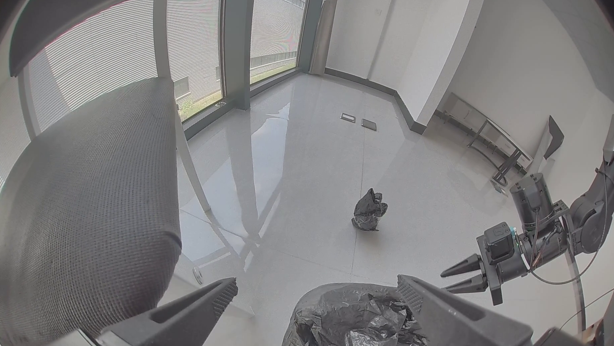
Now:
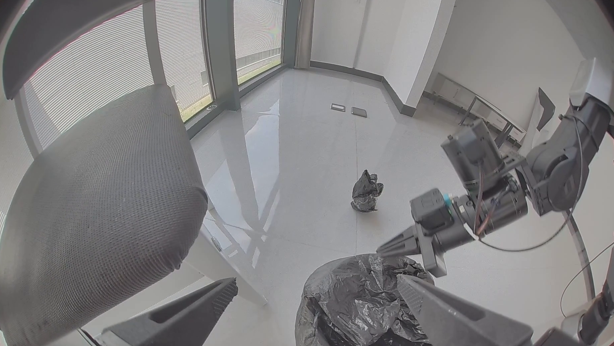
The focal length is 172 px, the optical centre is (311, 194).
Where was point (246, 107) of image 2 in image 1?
[255, 108]
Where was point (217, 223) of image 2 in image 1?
[212, 225]
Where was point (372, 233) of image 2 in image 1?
[370, 253]
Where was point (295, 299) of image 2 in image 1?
[284, 318]
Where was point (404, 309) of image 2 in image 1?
[398, 344]
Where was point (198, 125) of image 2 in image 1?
[205, 120]
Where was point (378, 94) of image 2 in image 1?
[390, 108]
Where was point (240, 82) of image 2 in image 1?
[252, 81]
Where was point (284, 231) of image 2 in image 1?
[280, 242]
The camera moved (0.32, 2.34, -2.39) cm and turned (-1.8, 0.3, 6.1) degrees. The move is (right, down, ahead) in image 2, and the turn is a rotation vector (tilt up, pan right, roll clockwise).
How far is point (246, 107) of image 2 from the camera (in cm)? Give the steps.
Same point in image 1: (255, 108)
Lens distortion: too large to triangulate
Depth by eye ≈ 108.9 cm
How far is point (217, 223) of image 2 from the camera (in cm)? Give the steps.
Same point in image 1: (212, 225)
Lens distortion: too large to triangulate
Depth by eye ≈ 53.8 cm
